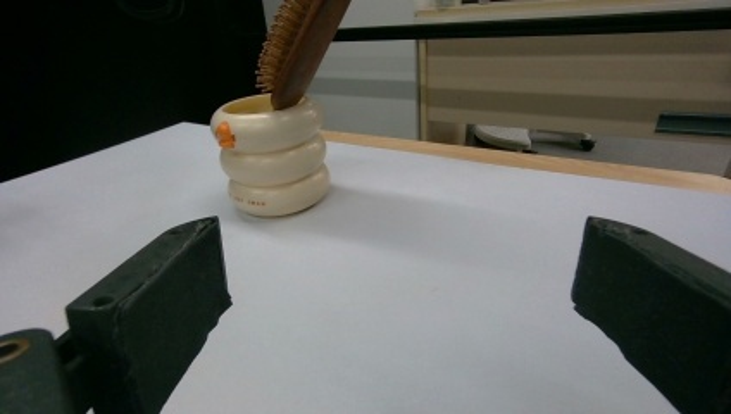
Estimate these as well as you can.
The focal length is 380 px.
> Say the depth of the spot at pixel x=421, y=235. Roughly is fine.
12 inches.
> distance from camera to the cup at x=269, y=156? Roughly is fine.
13 inches.
> Camera-to-spot at pixel x=228, y=45 range? Roughly is fine.
58 inches.
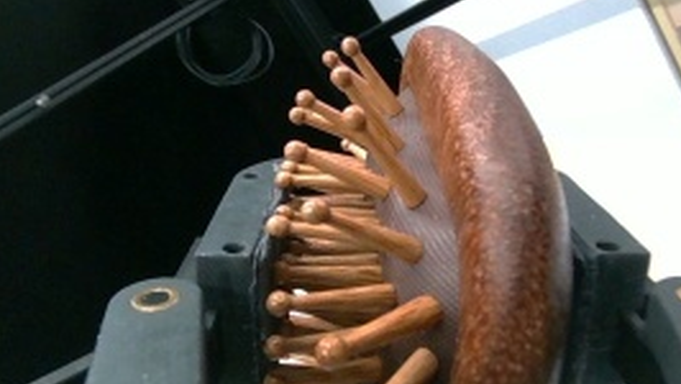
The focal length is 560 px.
> Say the depth of the spot at pixel x=183, y=80. Roughly is fine.
58 inches.
> distance from camera to the spot at pixel x=65, y=203? Roughly is fine.
51 inches.
> Camera-to-hairbrush at x=449, y=272 range? Roughly is fine.
3 inches.
